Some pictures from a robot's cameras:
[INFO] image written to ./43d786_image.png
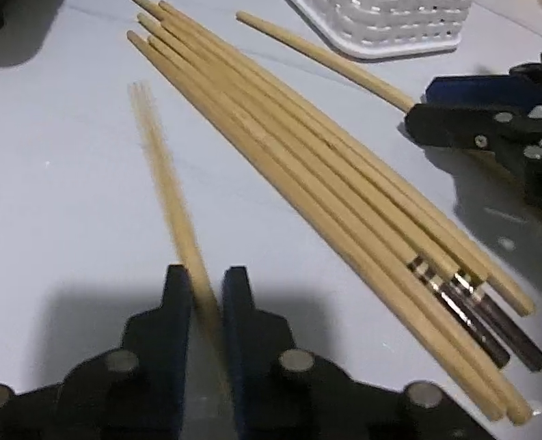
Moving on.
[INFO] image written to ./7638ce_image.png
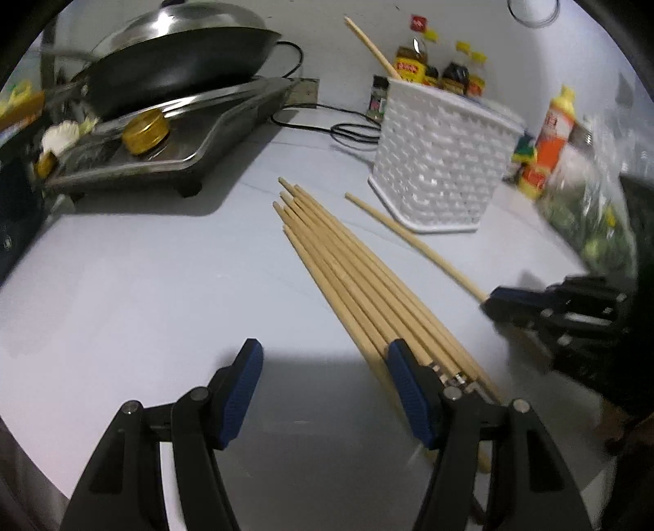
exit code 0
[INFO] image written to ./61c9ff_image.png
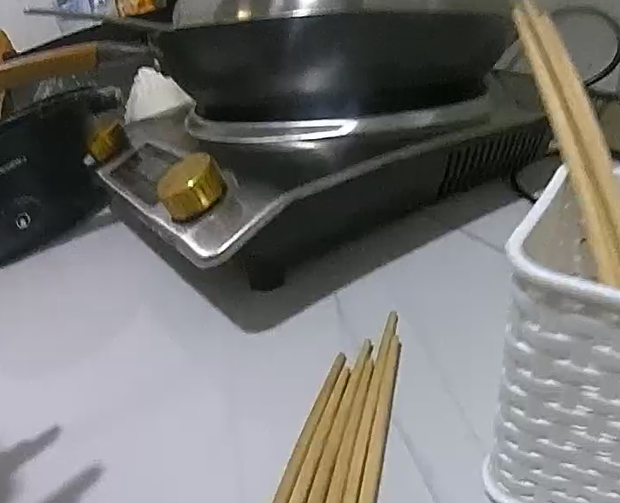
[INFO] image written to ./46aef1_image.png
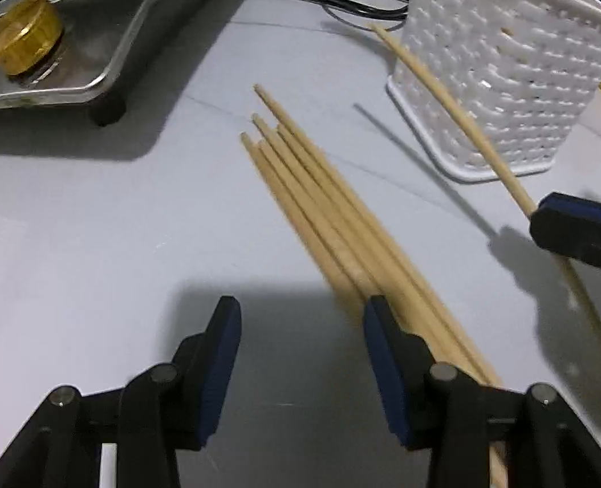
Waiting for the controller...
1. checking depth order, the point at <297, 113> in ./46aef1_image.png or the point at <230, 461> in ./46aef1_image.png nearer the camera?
The point at <230, 461> in ./46aef1_image.png
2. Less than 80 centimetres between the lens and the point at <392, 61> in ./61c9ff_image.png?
Yes
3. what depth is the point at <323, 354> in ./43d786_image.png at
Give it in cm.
12.8 centimetres
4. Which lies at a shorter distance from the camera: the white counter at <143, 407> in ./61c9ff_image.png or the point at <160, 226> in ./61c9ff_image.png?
The white counter at <143, 407> in ./61c9ff_image.png
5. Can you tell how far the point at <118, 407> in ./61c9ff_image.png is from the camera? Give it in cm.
28.0 centimetres
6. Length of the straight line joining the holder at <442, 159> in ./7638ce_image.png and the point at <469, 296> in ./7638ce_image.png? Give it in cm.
10.2 centimetres
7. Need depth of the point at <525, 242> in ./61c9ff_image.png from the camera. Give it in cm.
14.6 centimetres
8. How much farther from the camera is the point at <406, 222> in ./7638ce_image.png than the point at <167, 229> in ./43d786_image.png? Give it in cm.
5.6 centimetres
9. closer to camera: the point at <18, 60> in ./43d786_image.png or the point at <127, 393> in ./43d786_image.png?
The point at <127, 393> in ./43d786_image.png
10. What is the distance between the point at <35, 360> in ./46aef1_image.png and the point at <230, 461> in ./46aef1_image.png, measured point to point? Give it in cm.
9.4 centimetres
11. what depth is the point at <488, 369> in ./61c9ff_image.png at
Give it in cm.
25.9 centimetres
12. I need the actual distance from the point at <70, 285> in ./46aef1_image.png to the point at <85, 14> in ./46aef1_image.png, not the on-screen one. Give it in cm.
13.5 centimetres
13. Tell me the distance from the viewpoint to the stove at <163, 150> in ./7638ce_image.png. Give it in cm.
14.2 centimetres
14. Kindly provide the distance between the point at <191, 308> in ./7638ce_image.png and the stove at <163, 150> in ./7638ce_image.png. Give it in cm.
12.1 centimetres
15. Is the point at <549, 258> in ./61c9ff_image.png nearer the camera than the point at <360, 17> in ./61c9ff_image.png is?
Yes
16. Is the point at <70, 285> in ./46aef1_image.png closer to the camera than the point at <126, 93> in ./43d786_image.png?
Yes
